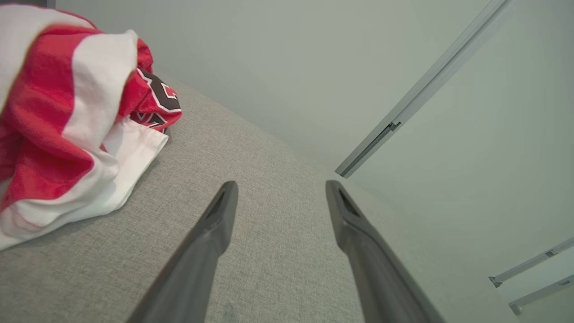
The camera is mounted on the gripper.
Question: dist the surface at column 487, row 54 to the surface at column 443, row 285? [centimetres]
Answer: Somewhere around 62.2 cm.

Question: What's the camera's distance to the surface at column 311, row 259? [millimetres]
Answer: 237 mm from the camera.

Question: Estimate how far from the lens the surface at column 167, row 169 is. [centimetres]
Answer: Somewhere near 21.9 cm.

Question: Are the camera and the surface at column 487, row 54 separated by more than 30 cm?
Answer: yes

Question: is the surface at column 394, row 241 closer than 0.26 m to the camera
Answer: no

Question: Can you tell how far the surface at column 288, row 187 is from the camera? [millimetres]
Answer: 312 mm, roughly.

